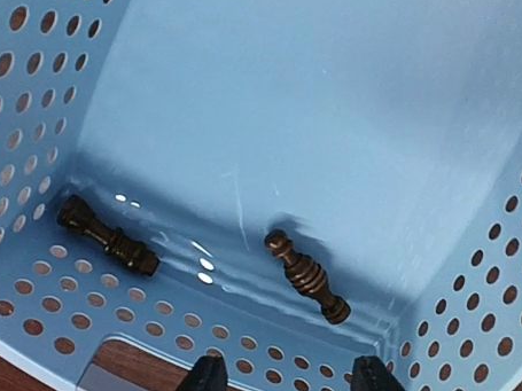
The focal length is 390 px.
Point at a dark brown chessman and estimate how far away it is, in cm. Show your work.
Location: (305, 274)
Endpoints: (295, 288), (320, 264)
Size in the image = √((320 - 295)² + (288 - 264)²) = 35 px
Physical size ≈ 1.6 cm
Distance = focal length × physical size / size in the image = 390 × 1.6 / 35 = 17.8 cm
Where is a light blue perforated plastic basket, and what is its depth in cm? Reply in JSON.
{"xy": [397, 80], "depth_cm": 16.2}
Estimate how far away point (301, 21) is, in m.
0.157
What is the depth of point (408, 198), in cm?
17.6
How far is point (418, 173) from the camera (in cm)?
17.3
